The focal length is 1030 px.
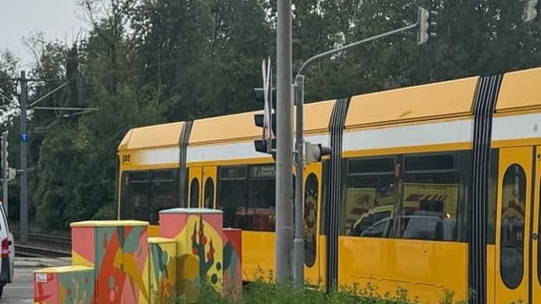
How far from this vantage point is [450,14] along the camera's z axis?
144 feet

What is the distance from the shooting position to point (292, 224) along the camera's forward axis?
16.3 meters

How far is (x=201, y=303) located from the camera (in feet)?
39.9

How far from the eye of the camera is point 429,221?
13873 mm

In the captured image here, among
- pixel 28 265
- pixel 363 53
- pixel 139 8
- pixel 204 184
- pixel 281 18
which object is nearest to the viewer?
pixel 281 18

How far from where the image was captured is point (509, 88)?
1300 cm

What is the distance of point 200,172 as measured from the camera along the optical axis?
64.8 ft

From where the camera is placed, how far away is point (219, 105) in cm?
5278

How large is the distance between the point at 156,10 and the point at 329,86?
14.1 meters

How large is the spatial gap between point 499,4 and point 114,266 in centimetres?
3420

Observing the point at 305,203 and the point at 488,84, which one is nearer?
the point at 488,84

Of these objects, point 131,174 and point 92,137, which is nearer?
point 131,174

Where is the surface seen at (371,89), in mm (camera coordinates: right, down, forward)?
(4356, -2715, 45469)

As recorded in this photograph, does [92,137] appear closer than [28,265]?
No

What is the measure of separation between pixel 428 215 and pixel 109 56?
4235 centimetres

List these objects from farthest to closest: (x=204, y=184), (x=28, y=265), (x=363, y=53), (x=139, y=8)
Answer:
(x=139, y=8) → (x=363, y=53) → (x=28, y=265) → (x=204, y=184)

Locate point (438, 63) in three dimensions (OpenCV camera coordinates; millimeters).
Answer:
(6878, -3633, 43425)

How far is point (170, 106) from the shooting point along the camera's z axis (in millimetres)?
53112

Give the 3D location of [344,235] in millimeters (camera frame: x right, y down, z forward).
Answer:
(1121, 1278, 15724)

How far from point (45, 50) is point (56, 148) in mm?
12387

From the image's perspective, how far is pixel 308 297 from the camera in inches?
456

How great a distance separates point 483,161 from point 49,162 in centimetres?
3960

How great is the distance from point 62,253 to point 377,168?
2048 centimetres
